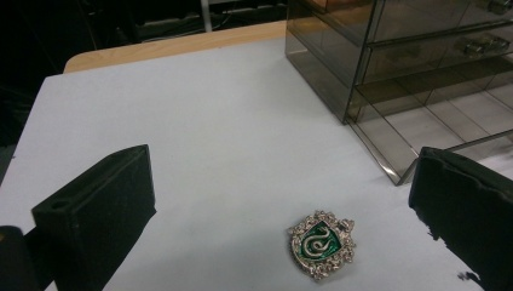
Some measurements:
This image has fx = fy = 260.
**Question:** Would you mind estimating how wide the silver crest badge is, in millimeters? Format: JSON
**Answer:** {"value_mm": 39}

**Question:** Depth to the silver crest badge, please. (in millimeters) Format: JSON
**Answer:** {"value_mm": 148}

